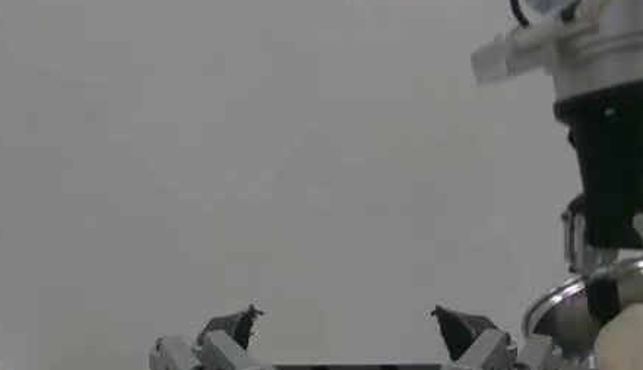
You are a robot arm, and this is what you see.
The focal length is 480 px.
From the viewpoint, the point at [414, 340] is farther than the point at [567, 107] by approximately 0.31 m.
Looking through the camera, the point at [312, 160] is about 0.64 m away.
Measured from the camera, the point at [265, 51] is 0.64 m away.
Relative to the camera, the point at [506, 106] sits at a depth of 0.63 m.
Between the point at [541, 106] and the point at [567, 107], the distance is 0.33 m.
The distance separating the point at [481, 192] and the point at [414, 340] is roughly 0.22 m.
A straight line from the point at [506, 106] to the point at [265, 51] would be 0.32 m long.
From where the picture was taken, the point at [541, 106] is about 0.63 m away.
